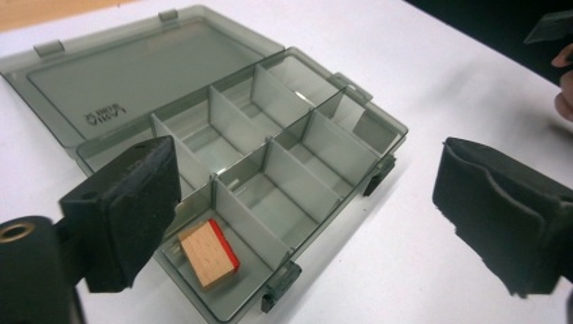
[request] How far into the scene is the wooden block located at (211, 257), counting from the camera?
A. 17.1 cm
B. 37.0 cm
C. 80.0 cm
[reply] A
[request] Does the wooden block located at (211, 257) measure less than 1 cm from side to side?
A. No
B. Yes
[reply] A
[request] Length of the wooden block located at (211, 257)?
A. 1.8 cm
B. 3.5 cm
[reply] B
